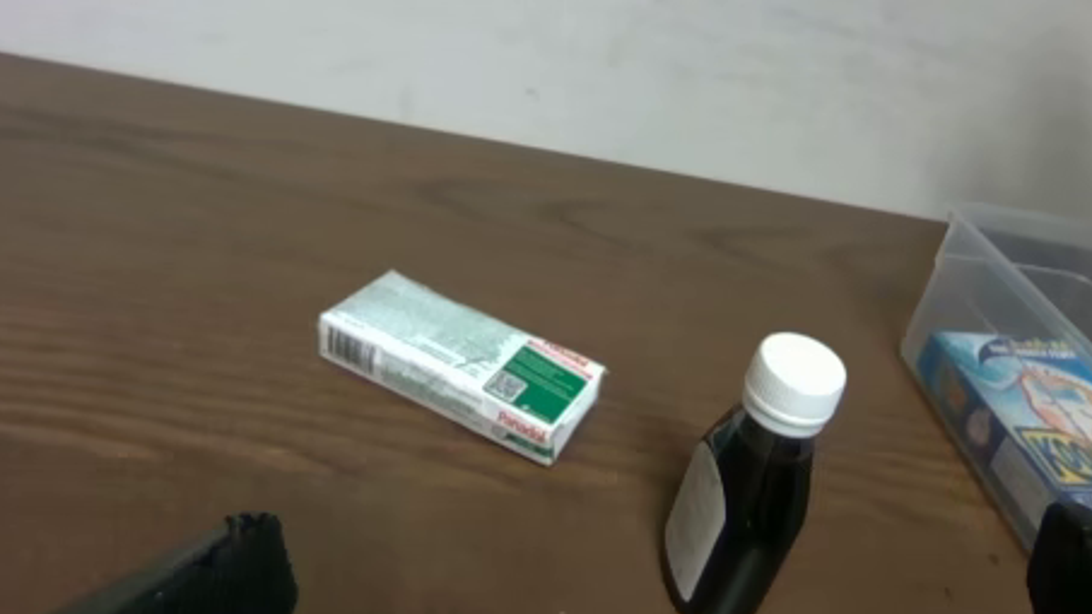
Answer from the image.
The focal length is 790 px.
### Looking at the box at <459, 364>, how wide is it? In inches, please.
The physical width of the box at <459, 364> comes out to 1.9 inches.

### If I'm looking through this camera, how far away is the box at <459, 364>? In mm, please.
The box at <459, 364> appears at a camera distance of 338 millimetres.

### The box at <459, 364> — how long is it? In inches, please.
In real life, the box at <459, 364> is about 4.9 inches long.

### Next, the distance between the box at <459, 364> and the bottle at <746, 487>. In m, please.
The actual distance between the box at <459, 364> and the bottle at <746, 487> is close to 0.141 metres.

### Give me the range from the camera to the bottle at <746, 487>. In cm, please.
Looking through the camera, the bottle at <746, 487> is about 25.9 centimetres away.

